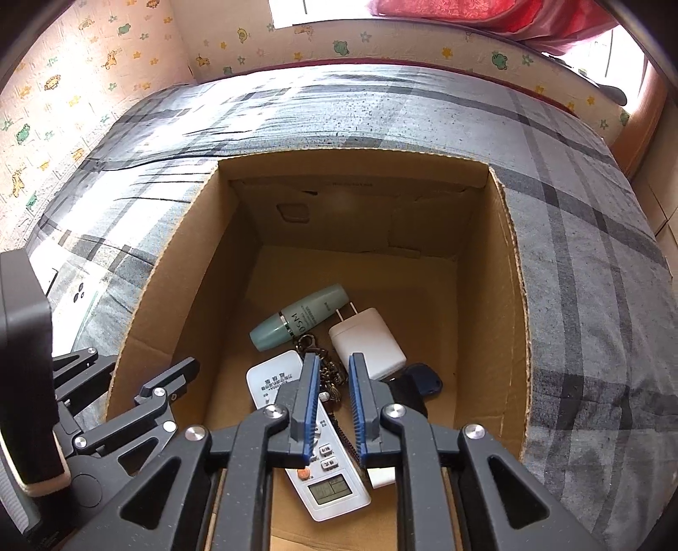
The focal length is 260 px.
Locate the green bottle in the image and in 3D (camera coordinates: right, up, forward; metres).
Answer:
(299, 317), at (-0.028, -0.018, 0.206)

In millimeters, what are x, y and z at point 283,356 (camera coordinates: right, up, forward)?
(-39, -47, 192)

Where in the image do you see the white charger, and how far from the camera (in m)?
[367,341], 0.186 m

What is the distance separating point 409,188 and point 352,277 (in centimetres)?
9.9

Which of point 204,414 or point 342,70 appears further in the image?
point 342,70

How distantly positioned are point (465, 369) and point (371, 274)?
0.393ft

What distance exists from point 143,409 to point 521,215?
409 millimetres

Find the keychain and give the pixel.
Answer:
(324,373)

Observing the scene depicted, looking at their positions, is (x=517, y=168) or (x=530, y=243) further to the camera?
(x=517, y=168)

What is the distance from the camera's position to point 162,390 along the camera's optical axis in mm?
123

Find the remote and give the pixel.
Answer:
(315, 464)

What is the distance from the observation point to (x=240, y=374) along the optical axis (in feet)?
0.699

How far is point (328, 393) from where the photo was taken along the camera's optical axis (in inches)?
7.32

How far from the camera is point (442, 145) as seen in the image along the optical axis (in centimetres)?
34.0

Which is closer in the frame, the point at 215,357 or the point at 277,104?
the point at 215,357

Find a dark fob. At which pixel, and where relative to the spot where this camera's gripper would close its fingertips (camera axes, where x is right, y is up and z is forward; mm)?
(424,382), offset (69, -32, 57)

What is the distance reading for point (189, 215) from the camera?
0.535 ft

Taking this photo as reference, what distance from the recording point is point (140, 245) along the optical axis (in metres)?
0.325

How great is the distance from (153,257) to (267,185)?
22.8 cm

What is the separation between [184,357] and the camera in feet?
0.551

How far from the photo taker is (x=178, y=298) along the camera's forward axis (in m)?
0.158

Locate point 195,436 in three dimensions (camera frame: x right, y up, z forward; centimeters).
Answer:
(-4.1, -4.2, 6.1)
